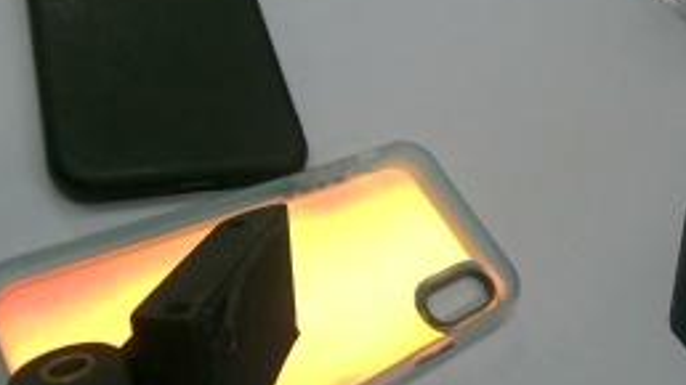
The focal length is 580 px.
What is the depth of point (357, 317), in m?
0.18
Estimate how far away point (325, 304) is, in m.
0.18
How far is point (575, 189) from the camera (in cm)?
25.0
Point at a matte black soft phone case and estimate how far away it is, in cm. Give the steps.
Position in the image: (168, 112)
Opposite edges: (37, 64), (267, 33)
Span in pixels = sqrt((267 - 37)^2 + (64 - 33)^2) = 232 px
Physical span: about 7.5 cm
Depth = focal length * physical span / span in pixels = 580 * 7.5 / 232 = 18.8 cm
